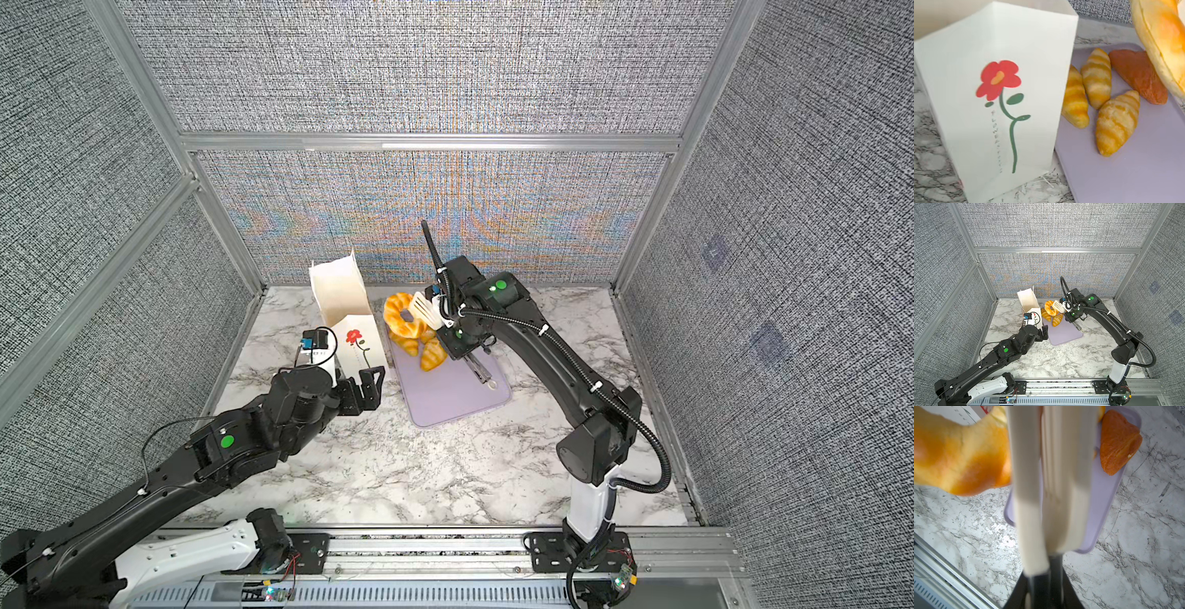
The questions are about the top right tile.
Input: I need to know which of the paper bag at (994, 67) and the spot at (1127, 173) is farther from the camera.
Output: the spot at (1127, 173)
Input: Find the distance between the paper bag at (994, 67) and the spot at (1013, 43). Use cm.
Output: 2.4 centimetres
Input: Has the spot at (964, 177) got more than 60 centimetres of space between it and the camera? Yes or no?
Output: no
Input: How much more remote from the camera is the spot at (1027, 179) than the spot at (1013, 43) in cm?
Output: 19.0 centimetres
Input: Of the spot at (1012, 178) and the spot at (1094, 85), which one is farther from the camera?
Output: the spot at (1094, 85)
